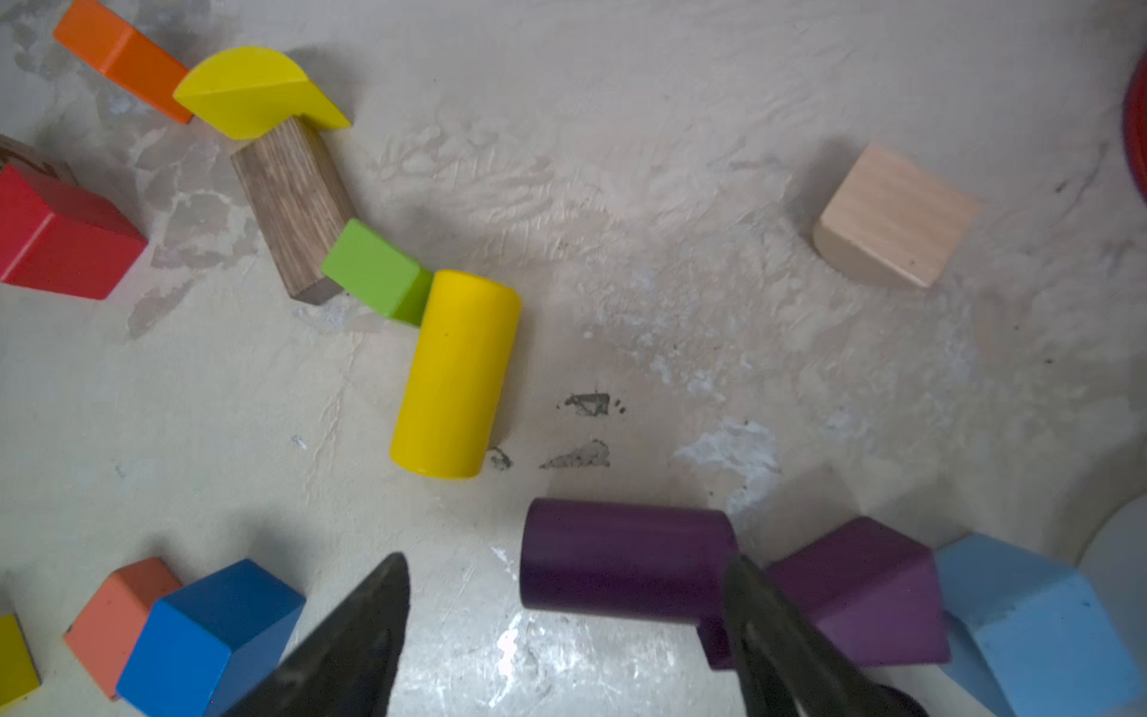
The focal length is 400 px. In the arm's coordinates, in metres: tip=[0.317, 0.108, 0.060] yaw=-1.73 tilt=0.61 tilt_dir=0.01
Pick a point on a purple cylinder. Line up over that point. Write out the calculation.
Purple cylinder: at (611, 558)
Spot straight below the gripper: (578, 556)
Offset right in the image ~ 0.010 m
Offset up in the image ~ 0.000 m
Image right, in the arm's axes = (cos(yaw), sin(yaw)) = (cos(-1.73), sin(-1.73)) = (-0.159, -0.987)
Image up, in the arm's axes = (-sin(yaw), cos(yaw)) = (0.987, -0.159)
Move = offset right * image right + offset up * image up = 0.010 * (-0.159, -0.987) + 0.000 * (0.987, -0.159) = (-0.002, -0.010) m
Goal = tip + move = (0.317, 0.108) + (-0.002, -0.010) = (0.315, 0.098) m
Distance to move = sqrt((-0.002)**2 + (-0.010)**2) = 0.010 m
Lined up before moving (within 0.02 m)? 0.010 < 0.02, so yes
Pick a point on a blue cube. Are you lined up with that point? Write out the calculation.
Blue cube: at (217, 631)
Spot straight below the gripper: (578, 556)
Offset right in the image ~ -0.111 m
Offset up in the image ~ -0.025 m
Image right, in the arm's axes = (cos(yaw), sin(yaw)) = (cos(-1.73), sin(-1.73)) = (-0.159, -0.987)
Image up, in the arm's axes = (-sin(yaw), cos(yaw)) = (0.987, -0.159)
Move = offset right * image right + offset up * image up = -0.111 * (-0.159, -0.987) + (-0.025) * (0.987, -0.159) = (-0.007, 0.114) m
Goal = tip + move = (0.317, 0.108) + (-0.007, 0.114) = (0.310, 0.222) m
Distance to move = sqrt((-0.007)**2 + 0.114**2) = 0.114 m
Lined up (within 0.02 m)? 0.114 >= 0.02, so no
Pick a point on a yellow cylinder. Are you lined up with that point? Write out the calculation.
Yellow cylinder: at (444, 426)
Spot straight below the gripper: (578, 556)
Offset right in the image ~ -0.041 m
Offset up in the image ~ 0.034 m
Image right, in the arm's axes = (cos(yaw), sin(yaw)) = (cos(-1.73), sin(-1.73)) = (-0.159, -0.987)
Image up, in the arm's axes = (-sin(yaw), cos(yaw)) = (0.987, -0.159)
Move = offset right * image right + offset up * image up = -0.041 * (-0.159, -0.987) + 0.034 * (0.987, -0.159) = (0.040, 0.035) m
Goal = tip + move = (0.317, 0.108) + (0.040, 0.035) = (0.357, 0.143) m
Distance to move = sqrt(0.040**2 + 0.035**2) = 0.053 m
Lined up (within 0.02 m)? 0.053 >= 0.02, so no
